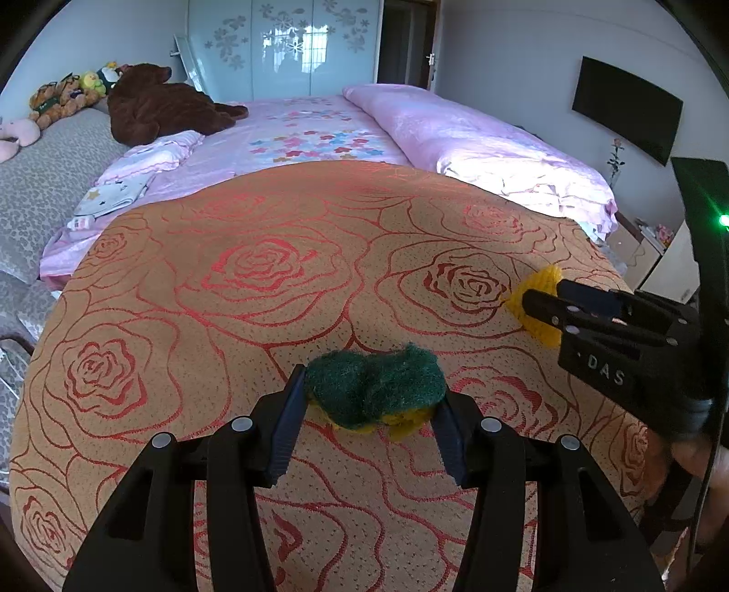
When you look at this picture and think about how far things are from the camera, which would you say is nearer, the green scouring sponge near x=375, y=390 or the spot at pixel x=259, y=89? The green scouring sponge near x=375, y=390.
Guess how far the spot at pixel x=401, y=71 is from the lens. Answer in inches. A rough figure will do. About 107 inches.
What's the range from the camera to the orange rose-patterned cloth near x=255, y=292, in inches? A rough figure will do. About 7 inches.
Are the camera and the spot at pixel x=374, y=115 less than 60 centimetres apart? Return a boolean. False
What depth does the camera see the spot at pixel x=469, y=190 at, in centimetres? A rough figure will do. About 32 centimetres.
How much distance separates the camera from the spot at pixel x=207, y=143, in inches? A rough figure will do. About 33 inches.
